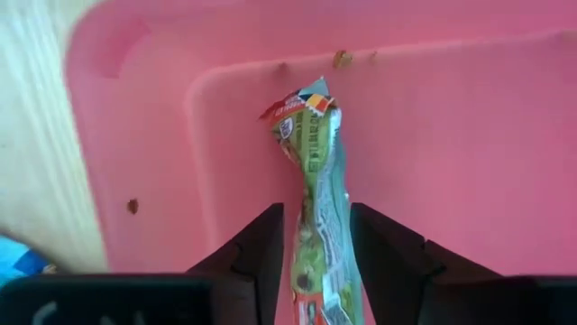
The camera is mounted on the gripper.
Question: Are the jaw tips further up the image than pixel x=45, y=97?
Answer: no

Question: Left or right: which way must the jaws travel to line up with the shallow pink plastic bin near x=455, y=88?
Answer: right

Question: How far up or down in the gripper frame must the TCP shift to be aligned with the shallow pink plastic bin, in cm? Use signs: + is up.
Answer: 4.1

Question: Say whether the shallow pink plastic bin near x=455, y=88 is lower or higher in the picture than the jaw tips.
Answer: higher

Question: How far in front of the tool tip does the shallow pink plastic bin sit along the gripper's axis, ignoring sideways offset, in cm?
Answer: 4.9

